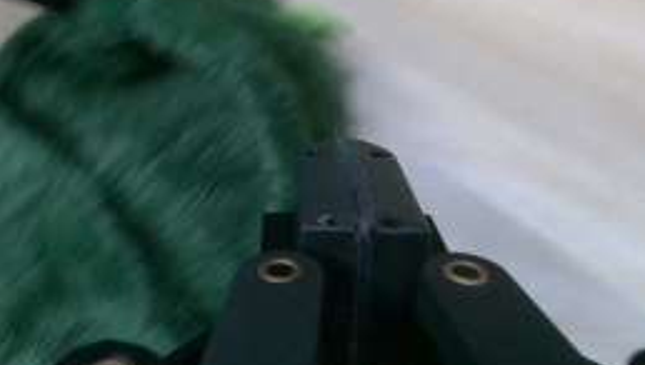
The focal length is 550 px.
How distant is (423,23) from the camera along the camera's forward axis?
0.17m

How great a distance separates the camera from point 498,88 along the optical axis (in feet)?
0.51

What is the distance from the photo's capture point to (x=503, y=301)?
0.218 feet

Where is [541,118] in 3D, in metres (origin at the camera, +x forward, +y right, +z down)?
(0.149, 0.059, -0.017)

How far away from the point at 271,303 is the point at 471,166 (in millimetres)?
96

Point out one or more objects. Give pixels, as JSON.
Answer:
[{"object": "cloth", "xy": [68, 228]}]

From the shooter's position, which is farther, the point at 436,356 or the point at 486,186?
the point at 486,186

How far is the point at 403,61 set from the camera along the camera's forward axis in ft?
0.54

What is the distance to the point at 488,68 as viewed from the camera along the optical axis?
158mm

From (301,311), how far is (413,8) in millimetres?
133

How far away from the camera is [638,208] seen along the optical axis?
5.34 inches

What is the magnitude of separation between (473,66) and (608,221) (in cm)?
5.5

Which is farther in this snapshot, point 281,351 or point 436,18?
point 436,18

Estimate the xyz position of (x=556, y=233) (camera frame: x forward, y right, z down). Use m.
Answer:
(0.136, 0.056, 0.012)

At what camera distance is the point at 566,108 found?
149mm

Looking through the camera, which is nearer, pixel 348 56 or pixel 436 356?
pixel 436 356

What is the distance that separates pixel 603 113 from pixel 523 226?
3.9 centimetres

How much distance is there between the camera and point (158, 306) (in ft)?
0.34
